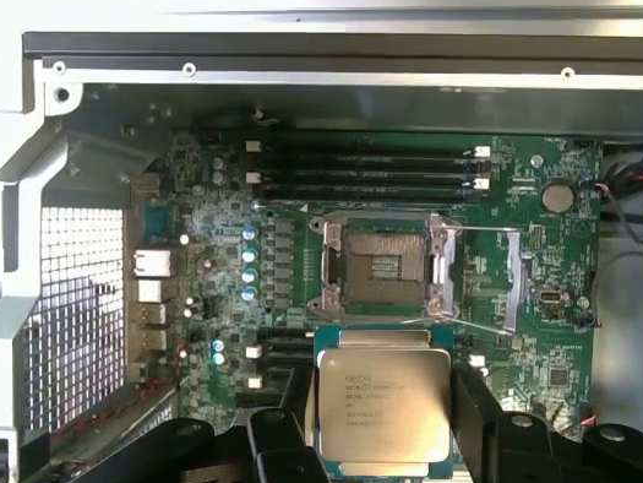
Query: Check whether the distance from the camera to the cpu seen at (383, 410) exceeds 33 cm.
Result: Nope.
Query: Find the distance between the cpu seen at (383, 410) and point (568, 58). I need it in centimeters. Tell me briefly.
Result: The distance is about 14.1 cm.
Query: I want to know how far point (492, 55) is from the camera. I need it in centimeters. Tell me briefly.
Result: I'd say 17.3 cm.
Query: Please determine whether point (168, 130) is closer to the camera than point (274, 47).
Result: Nope.
Query: Ranking point (568, 58) and point (20, 216) by distance from the camera, which comes out farther? Tell me briefly.
Result: My answer is point (20, 216).
